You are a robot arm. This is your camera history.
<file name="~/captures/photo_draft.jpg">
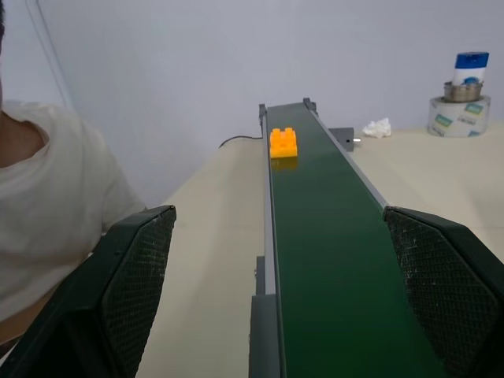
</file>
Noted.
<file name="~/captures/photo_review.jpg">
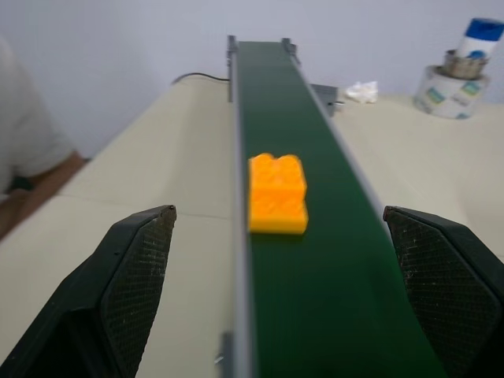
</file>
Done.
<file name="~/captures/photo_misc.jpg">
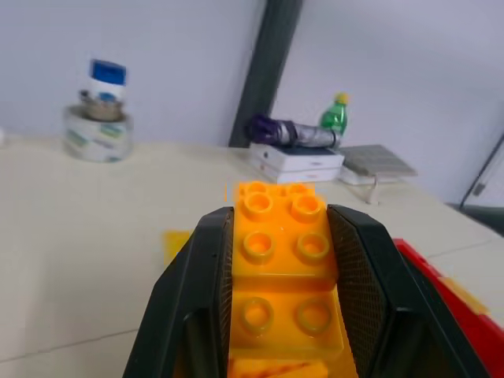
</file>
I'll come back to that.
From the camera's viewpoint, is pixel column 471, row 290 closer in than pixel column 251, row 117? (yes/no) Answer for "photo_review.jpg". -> yes
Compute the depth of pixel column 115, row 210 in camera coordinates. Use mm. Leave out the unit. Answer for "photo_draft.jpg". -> 655
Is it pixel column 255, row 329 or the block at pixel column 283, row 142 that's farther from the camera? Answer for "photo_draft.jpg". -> block at pixel column 283, row 142
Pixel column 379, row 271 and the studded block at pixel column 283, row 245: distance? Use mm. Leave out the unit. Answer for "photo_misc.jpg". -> 33
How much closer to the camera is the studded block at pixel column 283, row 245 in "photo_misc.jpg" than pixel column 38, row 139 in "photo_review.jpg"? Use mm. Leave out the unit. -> 435
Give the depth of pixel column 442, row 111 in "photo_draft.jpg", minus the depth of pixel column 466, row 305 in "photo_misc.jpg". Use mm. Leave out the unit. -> 297
